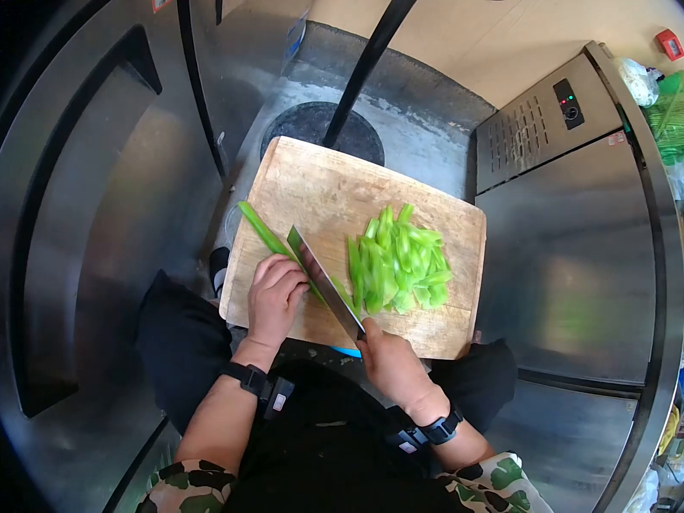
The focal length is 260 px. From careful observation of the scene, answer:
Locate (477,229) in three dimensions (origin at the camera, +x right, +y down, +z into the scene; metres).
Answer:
(0.298, -0.062, 0.529)

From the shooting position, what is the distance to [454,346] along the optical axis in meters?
0.481

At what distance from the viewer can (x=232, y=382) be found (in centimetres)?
29.1

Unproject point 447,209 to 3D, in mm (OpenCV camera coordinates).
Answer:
(218, -100, 514)

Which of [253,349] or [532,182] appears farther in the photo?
[532,182]

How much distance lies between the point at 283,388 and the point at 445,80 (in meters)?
1.063

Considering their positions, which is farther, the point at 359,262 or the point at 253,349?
the point at 359,262

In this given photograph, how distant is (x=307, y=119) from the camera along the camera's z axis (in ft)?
2.645

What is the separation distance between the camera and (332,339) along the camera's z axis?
422 millimetres

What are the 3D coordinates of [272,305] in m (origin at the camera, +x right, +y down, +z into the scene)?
(-0.093, 0.063, 0.337)

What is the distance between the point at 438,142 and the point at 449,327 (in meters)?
0.878

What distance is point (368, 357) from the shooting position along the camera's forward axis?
0.315m

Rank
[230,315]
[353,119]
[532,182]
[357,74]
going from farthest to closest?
[353,119], [532,182], [357,74], [230,315]

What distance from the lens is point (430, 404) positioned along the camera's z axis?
0.257m

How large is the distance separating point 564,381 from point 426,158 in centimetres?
94.5

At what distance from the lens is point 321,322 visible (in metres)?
0.419

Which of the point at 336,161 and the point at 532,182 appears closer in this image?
the point at 336,161

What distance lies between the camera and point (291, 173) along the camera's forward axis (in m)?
0.438

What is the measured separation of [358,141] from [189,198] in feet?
2.035

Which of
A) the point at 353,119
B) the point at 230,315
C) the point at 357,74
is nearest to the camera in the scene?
the point at 230,315

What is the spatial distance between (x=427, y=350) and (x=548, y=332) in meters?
0.310

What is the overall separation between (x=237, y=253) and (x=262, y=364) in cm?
17.6

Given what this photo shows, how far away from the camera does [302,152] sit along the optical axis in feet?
1.467
